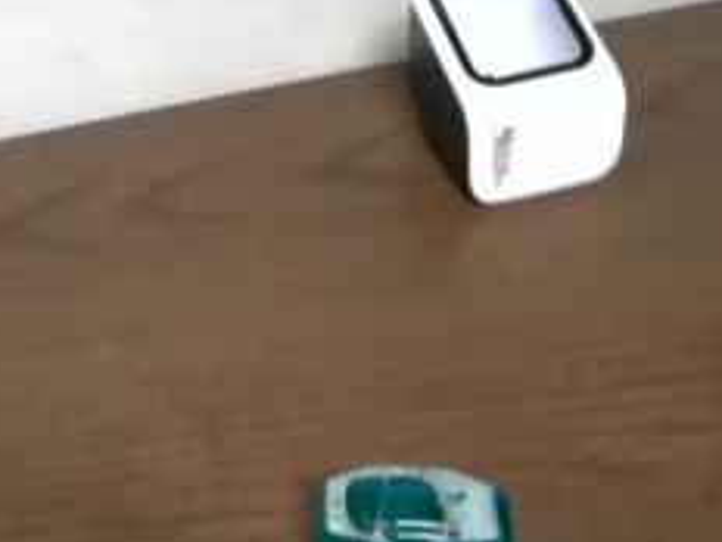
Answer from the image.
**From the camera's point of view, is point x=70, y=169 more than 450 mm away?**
yes

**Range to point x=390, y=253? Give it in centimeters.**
Close to 55.9 cm.

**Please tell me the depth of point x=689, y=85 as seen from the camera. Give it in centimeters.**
Depth: 67.6 cm.

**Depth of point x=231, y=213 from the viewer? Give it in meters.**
I'd estimate 0.586 m.

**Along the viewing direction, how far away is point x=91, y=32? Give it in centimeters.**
Maybe 62.1 cm.

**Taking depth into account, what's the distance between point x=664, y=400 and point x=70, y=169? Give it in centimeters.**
Looks like 36.1 cm.

